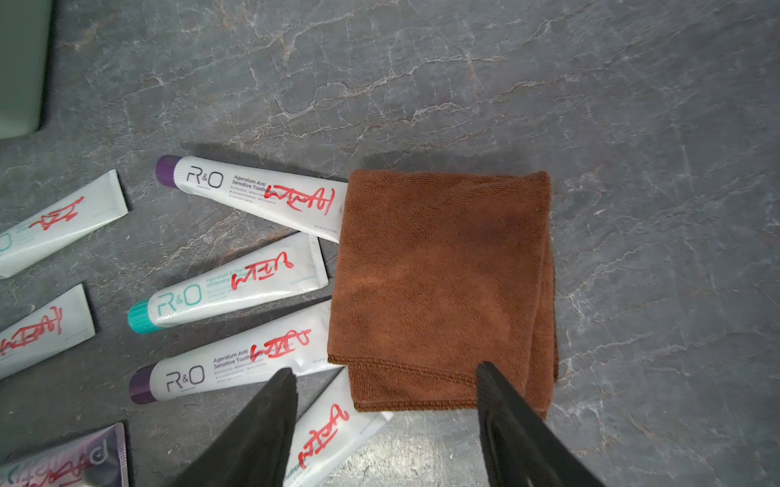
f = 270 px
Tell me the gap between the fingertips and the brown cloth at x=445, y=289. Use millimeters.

107 millimeters, roughly.

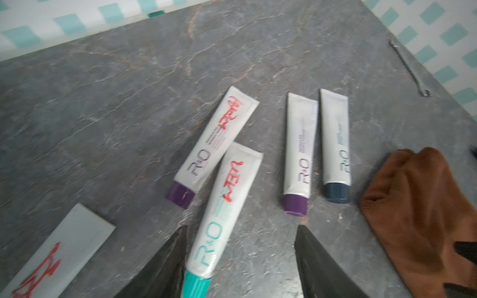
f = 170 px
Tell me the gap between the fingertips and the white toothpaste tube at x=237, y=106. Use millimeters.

168 millimeters, roughly.

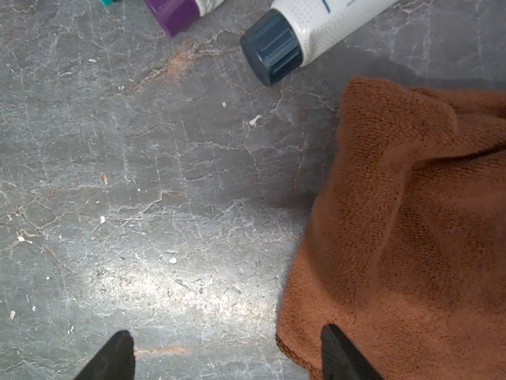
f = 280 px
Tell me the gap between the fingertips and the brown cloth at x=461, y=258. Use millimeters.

118 millimeters, roughly.

